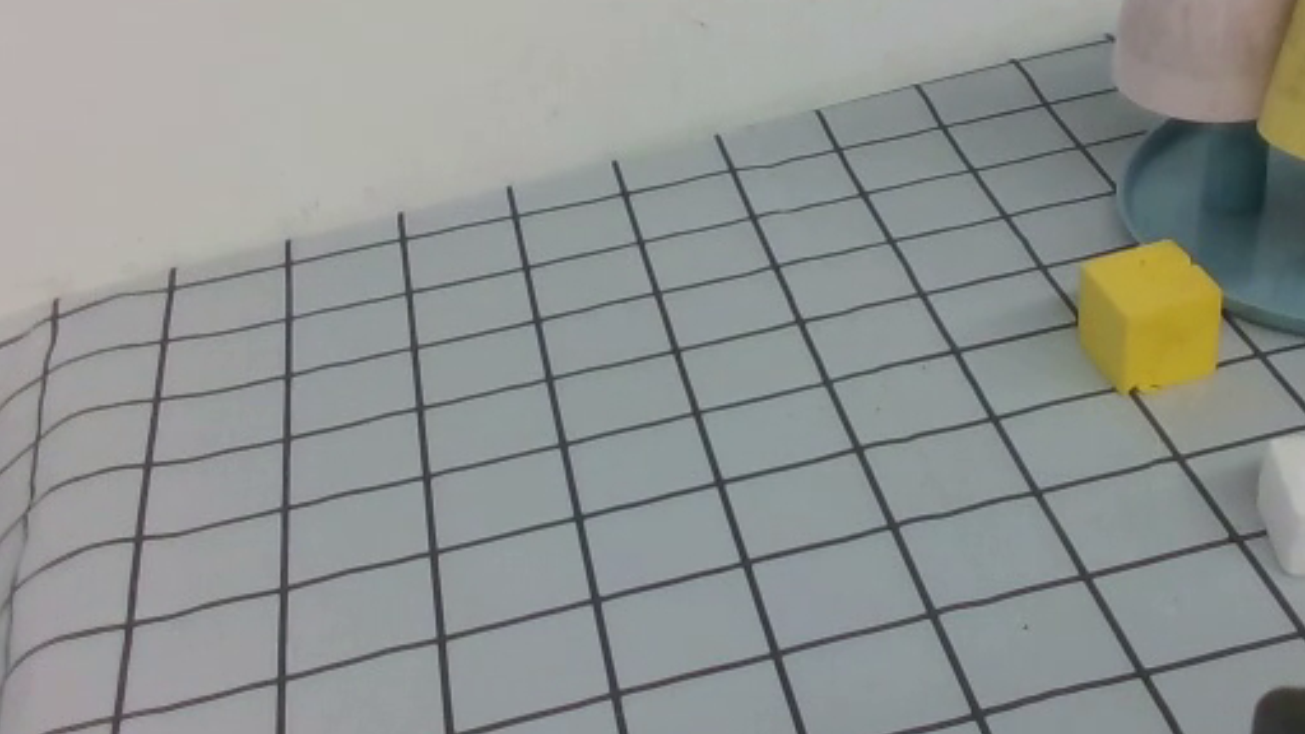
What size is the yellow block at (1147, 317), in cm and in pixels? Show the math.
Real size ≈ 5.0 cm
Edge pixels: (1079, 332), (1218, 302)
Size in pixels = √((1218 − 1079)² + (332 − 302)²) = 142 px
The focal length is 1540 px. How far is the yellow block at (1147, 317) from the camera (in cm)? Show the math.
Distance from the camera = focal length × real size / size in pixels = 1540 × 5.0 / 142 = 54.2 cm
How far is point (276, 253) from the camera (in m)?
0.676
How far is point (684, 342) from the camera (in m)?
0.592
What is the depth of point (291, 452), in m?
0.563
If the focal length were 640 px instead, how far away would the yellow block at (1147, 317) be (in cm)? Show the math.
Distance from the camera = focal length × real size / size in pixels = 640 × 5.0 / 142 = 22.5 cm
